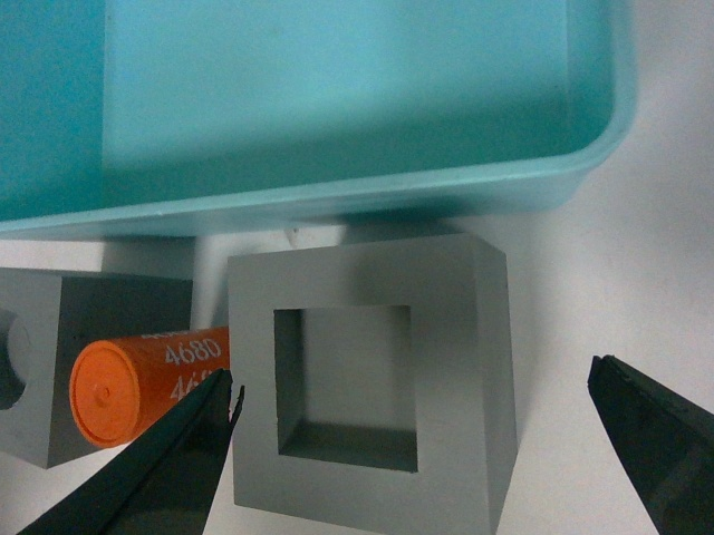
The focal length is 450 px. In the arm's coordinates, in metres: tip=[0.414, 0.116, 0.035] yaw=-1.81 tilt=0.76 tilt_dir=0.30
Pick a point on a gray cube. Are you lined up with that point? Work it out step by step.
Gray cube: at (370, 348)
Spot straight below the gripper: (433, 361)
Offset right in the picture ≈ -0.025 m
Offset up in the picture ≈ 0.002 m
Picture right, in the arm's axes = (cos(yaw), sin(yaw)) = (cos(-1.81), sin(-1.81)) = (-0.237, -0.972)
Picture up, in the arm's axes = (-sin(yaw), cos(yaw)) = (0.972, -0.237)
Move = offset right * picture right + offset up * picture up = -0.025 * (-0.237, -0.972) + 0.002 * (0.972, -0.237) = (0.008, 0.024) m
New position = tip + move = (0.414, 0.116) + (0.008, 0.024) = (0.422, 0.140) m
Distance to move = sqrt(0.008^2 + 0.024^2) = 0.025 m
Lined up (within 0.02 m)? 0.025 >= 0.02, so no
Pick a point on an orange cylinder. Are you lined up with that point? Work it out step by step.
Orange cylinder: at (127, 379)
Spot straight below the gripper: (433, 361)
Offset right in the picture ≈ -0.132 m
Offset up in the picture ≈ -0.015 m
Picture right, in the arm's axes = (cos(yaw), sin(yaw)) = (cos(-1.81), sin(-1.81)) = (-0.237, -0.972)
Picture up, in the arm's axes = (-sin(yaw), cos(yaw)) = (0.972, -0.237)
Move = offset right * picture right + offset up * picture up = -0.132 * (-0.237, -0.972) + (-0.015) * (0.972, -0.237) = (0.017, 0.132) m
New position = tip + move = (0.414, 0.116) + (0.017, 0.132) = (0.431, 0.248) m
Distance to move = sqrt(0.017^2 + 0.132^2) = 0.133 m
Lined up (within 0.02 m)? 0.133 >= 0.02, so no
